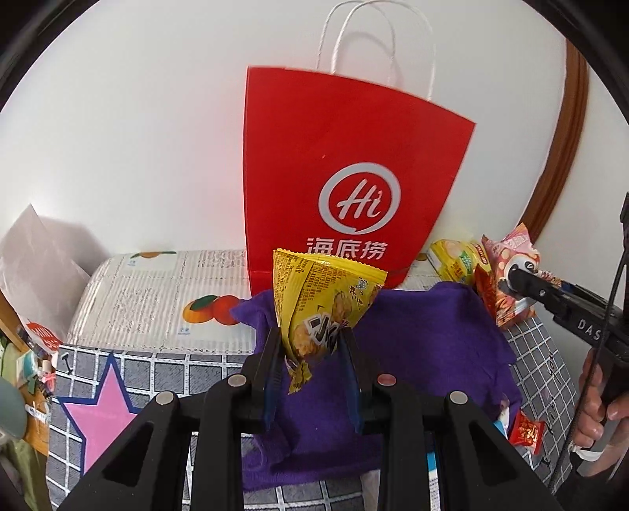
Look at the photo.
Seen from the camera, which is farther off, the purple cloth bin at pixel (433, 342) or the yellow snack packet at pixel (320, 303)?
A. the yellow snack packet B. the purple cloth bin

B. the purple cloth bin

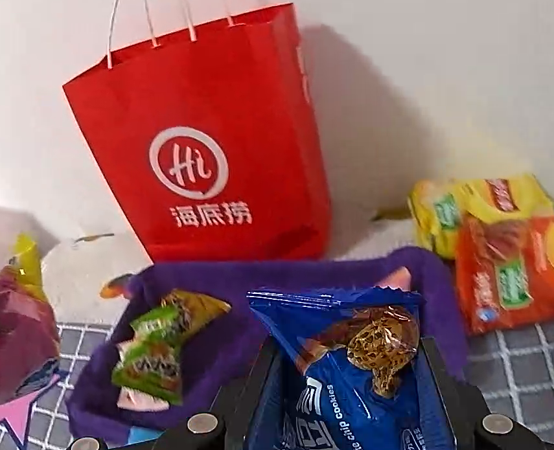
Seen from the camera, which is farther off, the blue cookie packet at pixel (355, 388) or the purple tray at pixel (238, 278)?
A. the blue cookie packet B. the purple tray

B. the purple tray

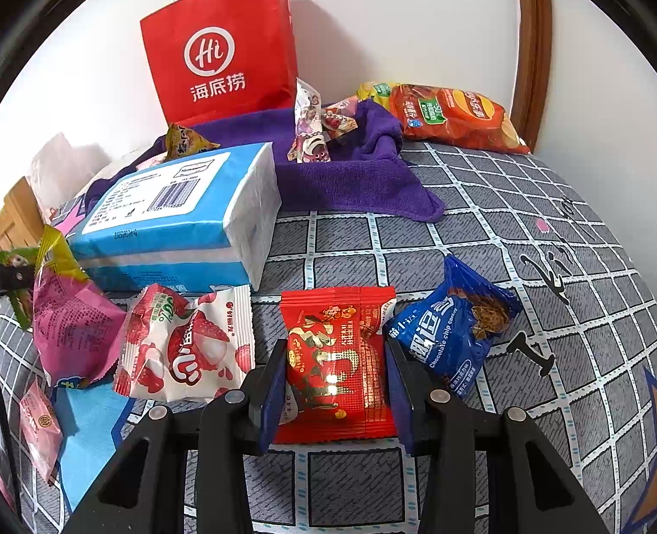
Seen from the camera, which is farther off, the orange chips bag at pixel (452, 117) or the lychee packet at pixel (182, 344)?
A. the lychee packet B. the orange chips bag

B. the orange chips bag

